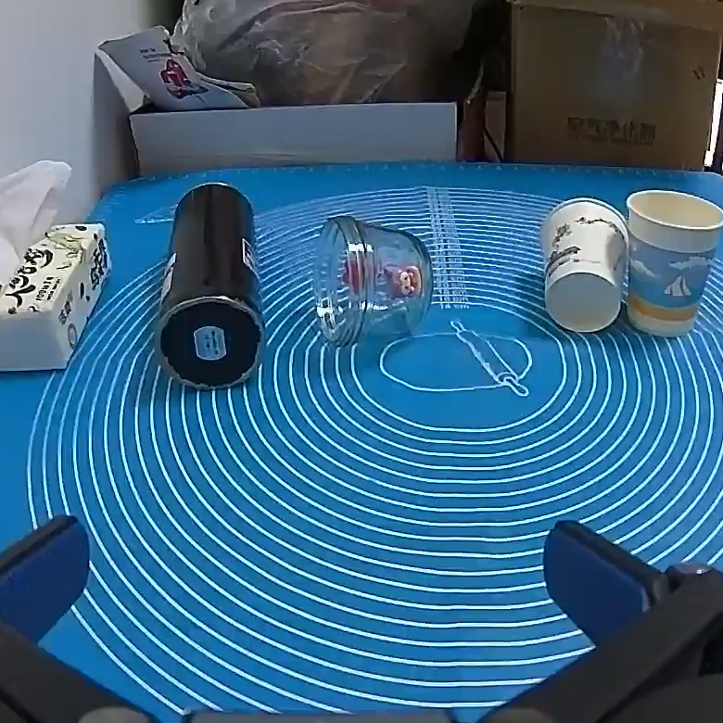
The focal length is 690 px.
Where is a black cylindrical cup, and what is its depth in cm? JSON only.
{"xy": [212, 304], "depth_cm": 40.2}
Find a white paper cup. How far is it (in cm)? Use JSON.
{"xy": [583, 237], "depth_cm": 44.6}
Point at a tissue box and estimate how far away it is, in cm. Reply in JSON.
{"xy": [31, 321], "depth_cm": 43.6}
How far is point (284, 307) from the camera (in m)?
0.51
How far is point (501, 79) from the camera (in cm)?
76.6
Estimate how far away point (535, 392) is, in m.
0.41
